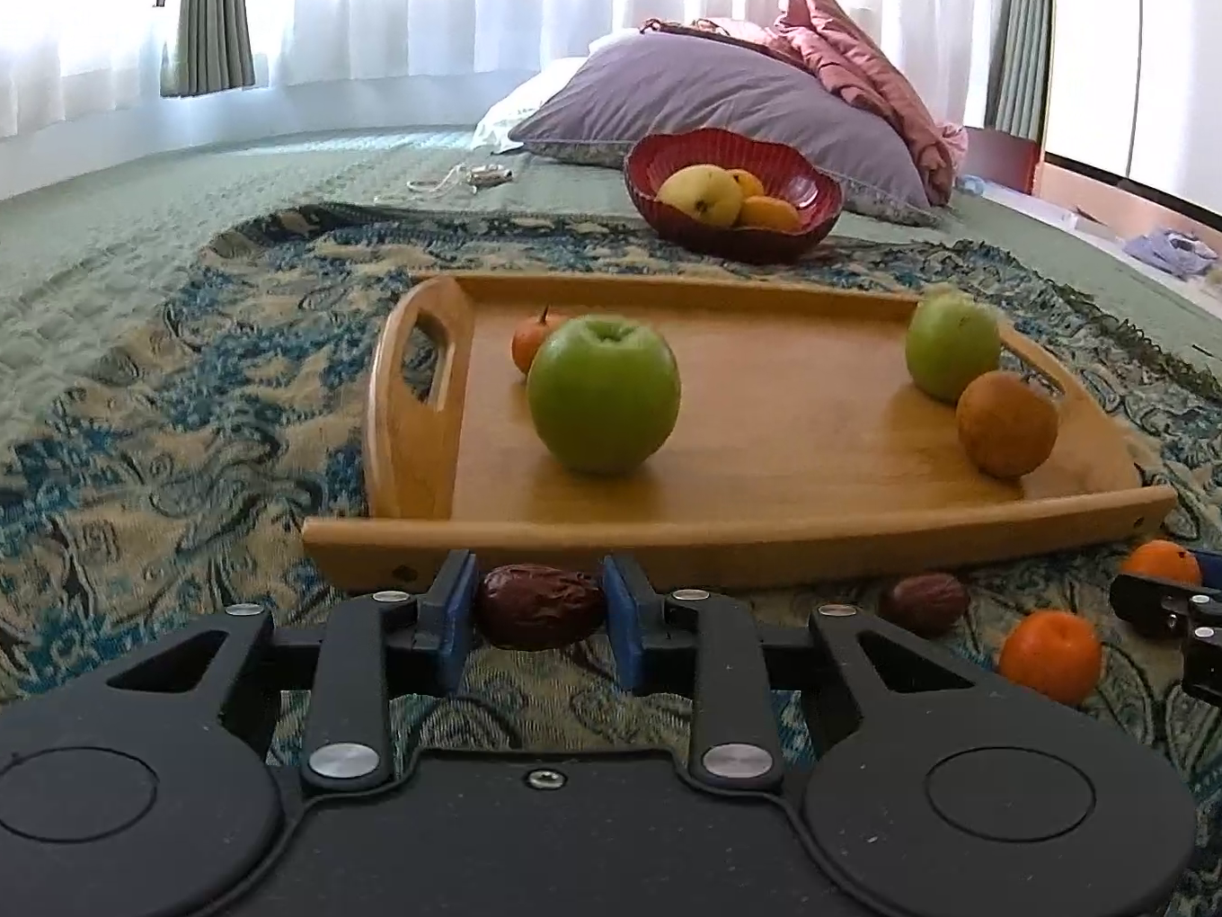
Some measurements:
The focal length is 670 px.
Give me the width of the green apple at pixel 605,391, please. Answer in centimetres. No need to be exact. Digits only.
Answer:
6
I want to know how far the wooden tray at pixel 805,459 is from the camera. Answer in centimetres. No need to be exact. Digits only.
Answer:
27
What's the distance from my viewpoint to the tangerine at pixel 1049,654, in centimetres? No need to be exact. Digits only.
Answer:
15
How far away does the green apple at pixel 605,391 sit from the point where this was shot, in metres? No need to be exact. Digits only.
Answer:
0.23
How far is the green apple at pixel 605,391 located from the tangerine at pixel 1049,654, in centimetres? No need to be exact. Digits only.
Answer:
17
